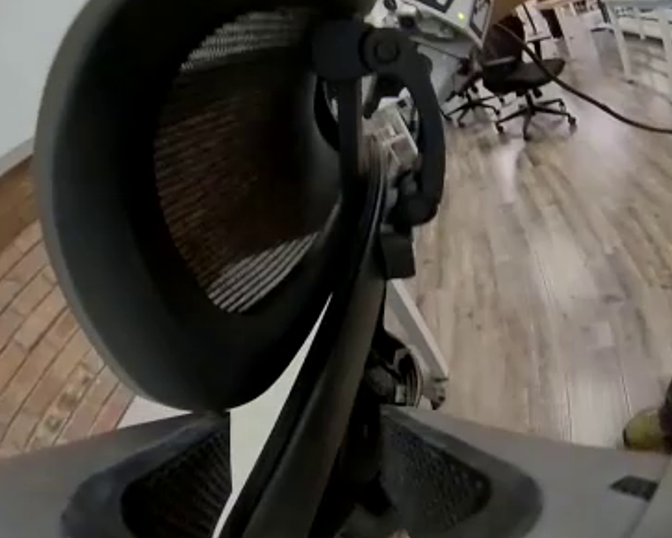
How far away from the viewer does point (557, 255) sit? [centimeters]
Maybe 118.5cm.
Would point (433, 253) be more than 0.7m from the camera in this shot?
yes
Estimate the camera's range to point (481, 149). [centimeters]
Looks like 230.7cm.
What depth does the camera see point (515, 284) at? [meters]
Approximately 1.223m.
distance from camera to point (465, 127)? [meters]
2.858m from the camera.
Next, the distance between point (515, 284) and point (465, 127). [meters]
Roughly 2.421m.
